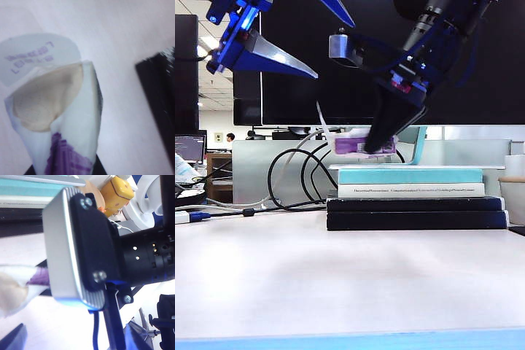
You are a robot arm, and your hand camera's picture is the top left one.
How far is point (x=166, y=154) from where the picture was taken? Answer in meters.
Depth: 0.236 m.
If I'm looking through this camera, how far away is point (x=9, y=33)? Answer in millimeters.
Point (x=9, y=33) sits about 231 mm away.
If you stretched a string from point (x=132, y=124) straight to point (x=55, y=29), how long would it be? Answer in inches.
approx 6.9 in
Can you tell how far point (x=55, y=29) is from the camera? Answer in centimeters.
Close to 23.9 cm.
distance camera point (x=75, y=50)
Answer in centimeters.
Roughly 23.9 cm from the viewpoint.
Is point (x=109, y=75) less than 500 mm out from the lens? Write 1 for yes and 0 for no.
1
